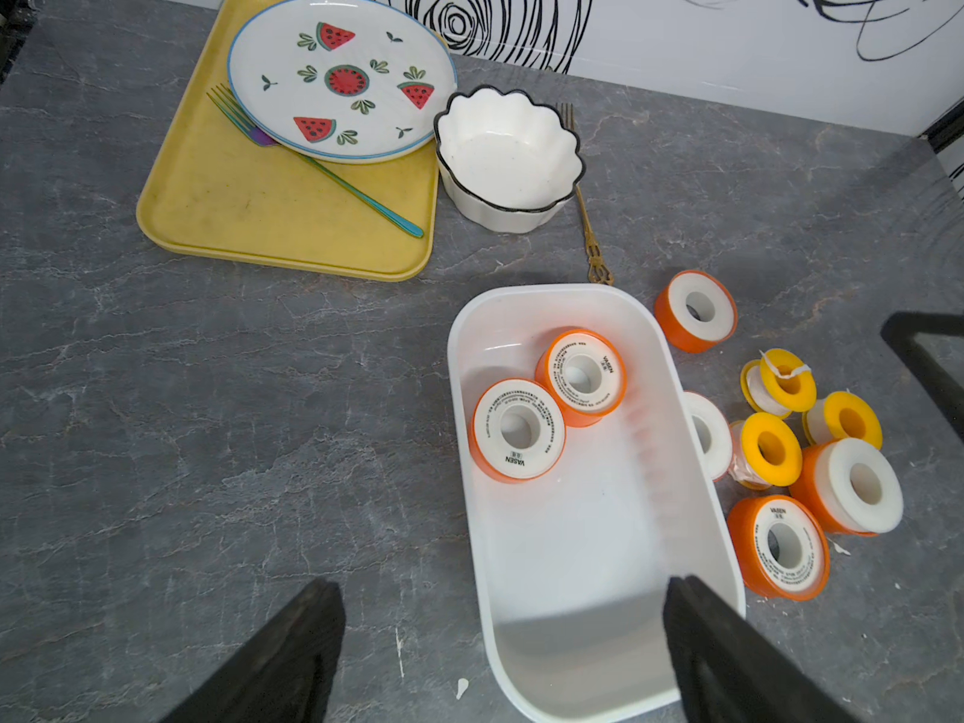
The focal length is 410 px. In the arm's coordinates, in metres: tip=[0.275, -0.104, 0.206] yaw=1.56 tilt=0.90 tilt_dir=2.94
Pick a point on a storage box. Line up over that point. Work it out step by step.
Storage box: pixel (573, 549)
Where the gripper would land: (436, 566)
Error right in the image ≈ 0.099 m
Error up in the image ≈ 0.009 m
Image right, in the arm's axes = (cos(yaw), sin(yaw)) = (cos(1.56), sin(1.56)) = (0.011, 1.000)
Image up, in the arm's axes = (-sin(yaw), cos(yaw)) = (-1.000, 0.011)
Move = error right × image right + error up × image up = 0.099 × (0.011, 1.000) + 0.009 × (-1.000, 0.011) = (-0.008, 0.099) m
New position = tip + move = (0.275, -0.104) + (-0.008, 0.099) = (0.267, -0.005) m
Length of the move = √((-0.008)² + 0.099²) = 0.099 m
Already lined up (within 0.02 m)? 0.099 ≥ 0.02, so no
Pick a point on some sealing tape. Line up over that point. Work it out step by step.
Sealing tape: pixel (519, 432)
Where the gripper would land: (436, 566)
Error right in the image ≈ 0.055 m
Error up in the image ≈ 0.085 m
Image right, in the arm's axes = (cos(yaw), sin(yaw)) = (cos(1.56), sin(1.56)) = (0.011, 1.000)
Image up, in the arm's axes = (-sin(yaw), cos(yaw)) = (-1.000, 0.011)
Move = error right × image right + error up × image up = 0.055 × (0.011, 1.000) + 0.085 × (-1.000, 0.011) = (-0.084, 0.056) m
New position = tip + move = (0.275, -0.104) + (-0.084, 0.056) = (0.191, -0.048) m
Length of the move = √((-0.084)² + 0.056²) = 0.101 m
Already lined up (within 0.02 m)? 0.101 ≥ 0.02, so no
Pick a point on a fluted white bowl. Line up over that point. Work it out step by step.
Fluted white bowl: pixel (507, 158)
Where the gripper would land: (436, 566)
Error right in the image ≈ 0.050 m
Error up in the image ≈ 0.351 m
Image right, in the arm's axes = (cos(yaw), sin(yaw)) = (cos(1.56), sin(1.56)) = (0.011, 1.000)
Image up, in the arm's axes = (-sin(yaw), cos(yaw)) = (-1.000, 0.011)
Move = error right × image right + error up × image up = 0.050 × (0.011, 1.000) + 0.351 × (-1.000, 0.011) = (-0.350, 0.054) m
New position = tip + move = (0.275, -0.104) + (-0.350, 0.054) = (-0.075, -0.050) m
Length of the move = √((-0.350)² + 0.054²) = 0.354 m
Already lined up (within 0.02 m)? 0.354 ≥ 0.02, so no
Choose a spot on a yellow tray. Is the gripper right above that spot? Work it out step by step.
Yellow tray: pixel (278, 212)
Where the gripper would land: (436, 566)
Error right in the image ≈ -0.148 m
Error up in the image ≈ 0.256 m
Image right, in the arm's axes = (cos(yaw), sin(yaw)) = (cos(1.56), sin(1.56)) = (0.011, 1.000)
Image up, in the arm's axes = (-sin(yaw), cos(yaw)) = (-1.000, 0.011)
Move = error right × image right + error up × image up = -0.148 × (0.011, 1.000) + 0.256 × (-1.000, 0.011) = (-0.258, -0.145) m
New position = tip + move = (0.275, -0.104) + (-0.258, -0.145) = (0.017, -0.249) m
Length of the move = √((-0.258)² + (-0.145)²) = 0.296 m
Lined up (within 0.02 m)? 0.296 ≥ 0.02, so no
